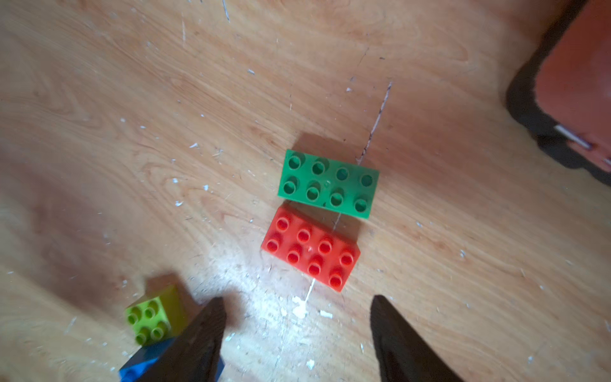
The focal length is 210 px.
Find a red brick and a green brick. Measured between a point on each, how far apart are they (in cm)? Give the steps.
Red brick: at (311, 253), depth ≈ 15.1 cm
Green brick: at (328, 183), depth ≈ 14.7 cm
Gap in the image plane ≈ 4.7 cm
Depth gap = 15.1 - 14.7 = 0.4 cm
Total distance = sqrt(gap in the image plane^2 + depth gap^2) = sqrt(4.7^2 + 0.4^2) = 4.7 cm
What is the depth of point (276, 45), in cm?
16.2
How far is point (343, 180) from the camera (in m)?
0.145
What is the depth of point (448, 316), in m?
0.163
